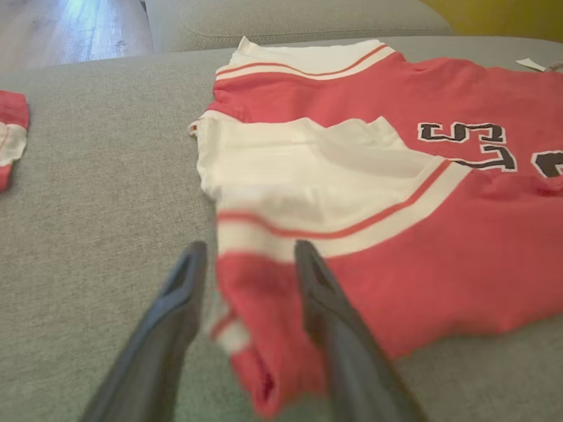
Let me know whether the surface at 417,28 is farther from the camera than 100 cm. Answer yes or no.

No

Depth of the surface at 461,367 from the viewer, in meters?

~0.130 m

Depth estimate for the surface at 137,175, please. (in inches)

~6.8 in

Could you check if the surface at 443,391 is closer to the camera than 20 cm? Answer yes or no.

Yes

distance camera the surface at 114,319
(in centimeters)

~11.9 cm

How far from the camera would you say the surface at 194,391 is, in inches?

~4.2 in

